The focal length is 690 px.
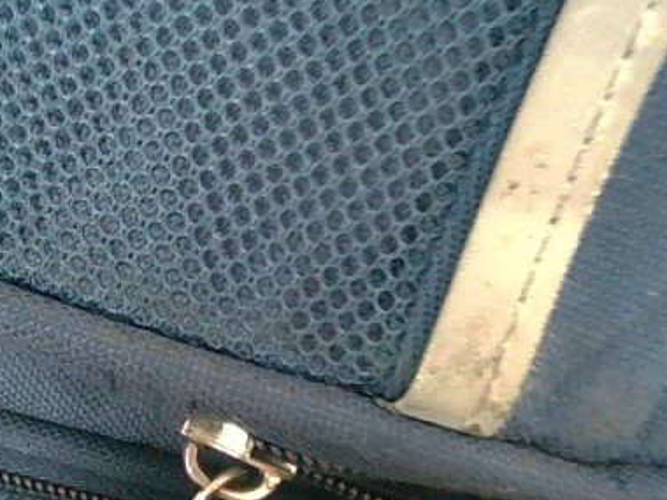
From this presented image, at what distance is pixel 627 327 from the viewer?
7.1cm

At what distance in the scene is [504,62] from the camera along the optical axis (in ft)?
0.225

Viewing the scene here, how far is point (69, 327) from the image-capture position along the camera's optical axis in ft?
0.243

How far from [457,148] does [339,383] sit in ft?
0.089

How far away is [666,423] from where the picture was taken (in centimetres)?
7.3

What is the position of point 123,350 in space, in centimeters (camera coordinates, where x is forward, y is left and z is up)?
(7.3, 2.3, -1.1)

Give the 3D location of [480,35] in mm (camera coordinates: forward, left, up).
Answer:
(68, -14, 20)

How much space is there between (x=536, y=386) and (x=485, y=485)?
12mm

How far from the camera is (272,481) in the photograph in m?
0.076

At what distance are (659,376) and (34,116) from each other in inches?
2.76

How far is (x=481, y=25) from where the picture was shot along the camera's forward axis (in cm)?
6.8

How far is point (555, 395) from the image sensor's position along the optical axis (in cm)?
7.2

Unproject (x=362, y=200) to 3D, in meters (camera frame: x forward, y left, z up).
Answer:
(0.071, -0.003, 0.005)

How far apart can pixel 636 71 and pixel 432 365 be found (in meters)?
0.034

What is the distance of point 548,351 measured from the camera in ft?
0.232

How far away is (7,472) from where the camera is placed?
83 mm

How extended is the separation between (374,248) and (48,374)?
4.0 centimetres
